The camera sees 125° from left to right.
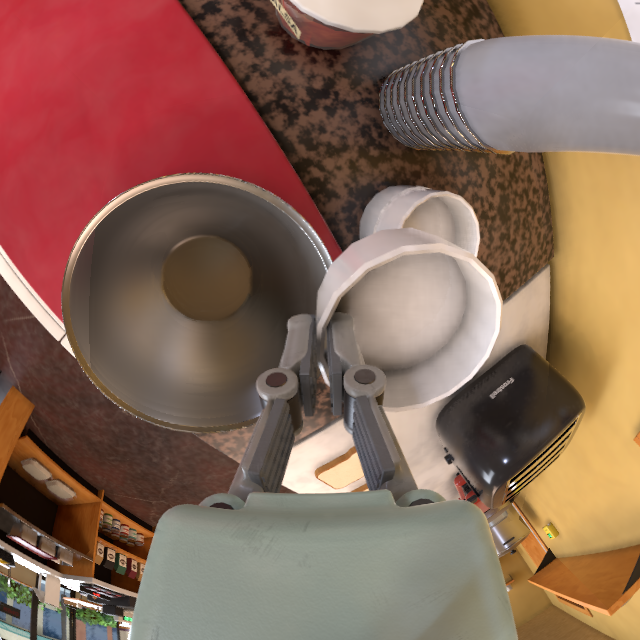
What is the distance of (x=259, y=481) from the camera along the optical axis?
0.234 ft

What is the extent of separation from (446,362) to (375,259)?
0.094 m

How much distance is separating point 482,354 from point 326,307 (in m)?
0.095

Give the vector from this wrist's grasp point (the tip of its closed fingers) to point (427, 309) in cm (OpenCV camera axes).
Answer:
(6.2, -2.1, 2.9)

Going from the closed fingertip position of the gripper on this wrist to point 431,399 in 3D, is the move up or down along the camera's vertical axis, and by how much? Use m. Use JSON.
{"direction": "down", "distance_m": 0.032}

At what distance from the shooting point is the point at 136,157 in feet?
0.602

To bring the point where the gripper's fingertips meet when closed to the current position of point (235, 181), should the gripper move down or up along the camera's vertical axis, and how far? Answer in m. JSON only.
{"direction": "up", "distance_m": 0.089}

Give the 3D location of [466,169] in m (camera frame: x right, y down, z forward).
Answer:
(0.170, -0.175, 0.282)

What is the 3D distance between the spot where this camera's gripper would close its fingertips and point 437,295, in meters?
0.077

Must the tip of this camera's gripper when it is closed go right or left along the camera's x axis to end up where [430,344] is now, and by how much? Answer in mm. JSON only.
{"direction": "right", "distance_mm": 69}

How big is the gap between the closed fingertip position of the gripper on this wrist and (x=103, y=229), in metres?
0.152

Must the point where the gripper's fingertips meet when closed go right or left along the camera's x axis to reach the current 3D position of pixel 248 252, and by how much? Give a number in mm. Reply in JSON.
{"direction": "left", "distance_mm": 63}

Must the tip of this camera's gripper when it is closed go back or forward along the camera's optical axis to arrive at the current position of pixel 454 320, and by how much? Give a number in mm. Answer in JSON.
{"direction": "forward", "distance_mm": 34}

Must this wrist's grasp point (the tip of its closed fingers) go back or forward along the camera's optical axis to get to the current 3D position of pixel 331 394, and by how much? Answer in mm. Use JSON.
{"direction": "back", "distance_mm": 23}

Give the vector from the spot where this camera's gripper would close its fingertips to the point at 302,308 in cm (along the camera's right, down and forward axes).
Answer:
(-1.5, -2.4, 10.7)

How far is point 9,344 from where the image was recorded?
0.959 m

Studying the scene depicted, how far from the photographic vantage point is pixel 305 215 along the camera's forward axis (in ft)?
0.825

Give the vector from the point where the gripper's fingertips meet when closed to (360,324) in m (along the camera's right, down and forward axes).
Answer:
(0.022, -0.012, 0.031)

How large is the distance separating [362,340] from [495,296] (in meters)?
0.080

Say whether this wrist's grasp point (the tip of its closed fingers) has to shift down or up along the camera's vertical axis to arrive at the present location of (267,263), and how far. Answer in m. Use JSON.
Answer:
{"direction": "up", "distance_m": 0.063}
